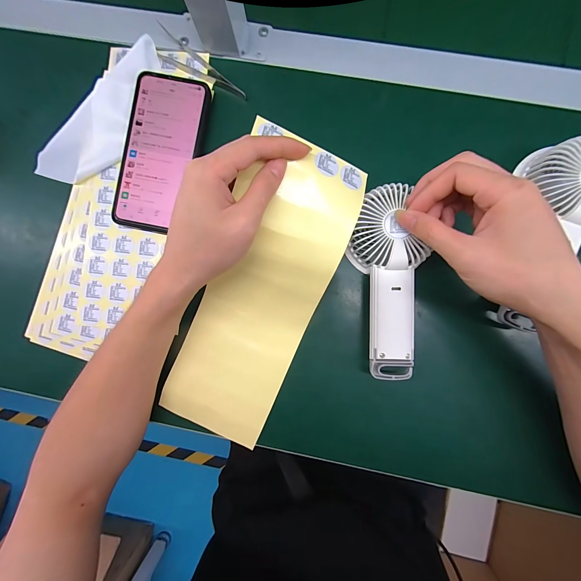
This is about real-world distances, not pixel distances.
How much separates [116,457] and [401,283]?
0.310 metres

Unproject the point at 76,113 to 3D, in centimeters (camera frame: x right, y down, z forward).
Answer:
(-22.9, -19.0, 29.1)

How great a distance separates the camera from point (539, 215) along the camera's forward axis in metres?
0.167

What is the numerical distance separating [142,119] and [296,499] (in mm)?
461

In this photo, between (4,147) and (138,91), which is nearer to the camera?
(138,91)

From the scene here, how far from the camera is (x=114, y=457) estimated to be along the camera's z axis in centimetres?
25.5

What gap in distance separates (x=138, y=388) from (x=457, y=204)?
0.321 m

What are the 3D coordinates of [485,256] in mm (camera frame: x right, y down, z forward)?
(130, -23, 181)

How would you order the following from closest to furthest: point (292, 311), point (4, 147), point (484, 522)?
1. point (292, 311)
2. point (4, 147)
3. point (484, 522)

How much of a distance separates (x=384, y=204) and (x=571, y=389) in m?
0.202

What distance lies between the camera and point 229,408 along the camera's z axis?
0.278m

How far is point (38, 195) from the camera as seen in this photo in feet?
1.002

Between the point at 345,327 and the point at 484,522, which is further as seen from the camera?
the point at 484,522

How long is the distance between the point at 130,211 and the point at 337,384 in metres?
0.281

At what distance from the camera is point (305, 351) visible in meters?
0.283

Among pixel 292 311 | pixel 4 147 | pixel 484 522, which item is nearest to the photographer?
pixel 292 311

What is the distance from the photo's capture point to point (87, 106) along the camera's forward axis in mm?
288

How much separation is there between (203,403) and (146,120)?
0.982ft

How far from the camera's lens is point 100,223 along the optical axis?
0.964ft

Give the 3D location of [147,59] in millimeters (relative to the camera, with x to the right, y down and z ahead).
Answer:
(-151, -243, 286)

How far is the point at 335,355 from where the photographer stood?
0.286m

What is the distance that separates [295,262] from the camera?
0.255 m

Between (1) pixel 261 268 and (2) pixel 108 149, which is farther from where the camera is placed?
(2) pixel 108 149
